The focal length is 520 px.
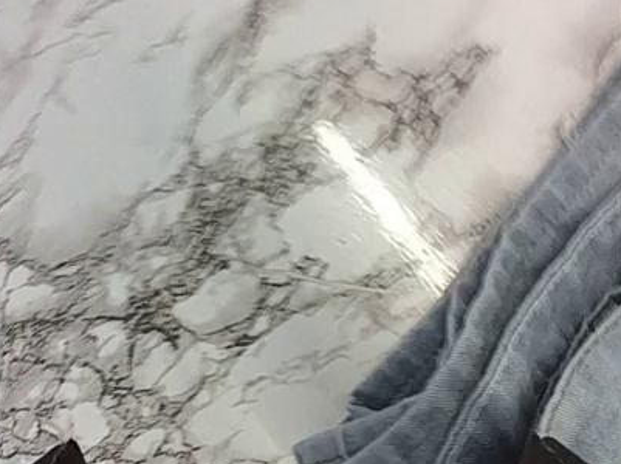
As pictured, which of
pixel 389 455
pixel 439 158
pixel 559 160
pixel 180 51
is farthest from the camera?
pixel 180 51

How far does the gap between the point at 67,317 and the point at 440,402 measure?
0.572 feet

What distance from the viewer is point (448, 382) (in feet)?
0.500

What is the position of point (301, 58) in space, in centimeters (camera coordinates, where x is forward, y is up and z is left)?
(22.6, 7.8, 0.4)

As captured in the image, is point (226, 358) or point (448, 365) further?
point (226, 358)

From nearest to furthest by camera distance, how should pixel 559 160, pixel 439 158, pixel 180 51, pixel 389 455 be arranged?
pixel 389 455 → pixel 559 160 → pixel 439 158 → pixel 180 51

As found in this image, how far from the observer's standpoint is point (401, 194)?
8.34 inches

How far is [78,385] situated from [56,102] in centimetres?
14.4

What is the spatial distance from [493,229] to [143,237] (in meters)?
0.152

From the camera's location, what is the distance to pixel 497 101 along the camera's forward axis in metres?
0.210

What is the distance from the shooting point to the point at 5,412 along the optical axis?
0.230m

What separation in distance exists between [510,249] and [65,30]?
247 mm

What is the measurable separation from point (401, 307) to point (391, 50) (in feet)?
0.364

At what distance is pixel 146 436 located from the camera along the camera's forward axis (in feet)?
0.711

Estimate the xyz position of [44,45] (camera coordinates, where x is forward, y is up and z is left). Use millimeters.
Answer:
(251, 102, 147)

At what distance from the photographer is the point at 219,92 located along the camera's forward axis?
0.230 metres

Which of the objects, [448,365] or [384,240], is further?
[384,240]

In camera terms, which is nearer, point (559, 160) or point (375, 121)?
point (559, 160)

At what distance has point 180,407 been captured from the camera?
0.216 metres

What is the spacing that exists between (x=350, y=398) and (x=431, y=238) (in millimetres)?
72

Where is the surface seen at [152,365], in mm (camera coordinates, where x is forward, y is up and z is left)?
(220, -60, 70)

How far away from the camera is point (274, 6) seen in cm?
23.1

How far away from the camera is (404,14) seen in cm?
22.0
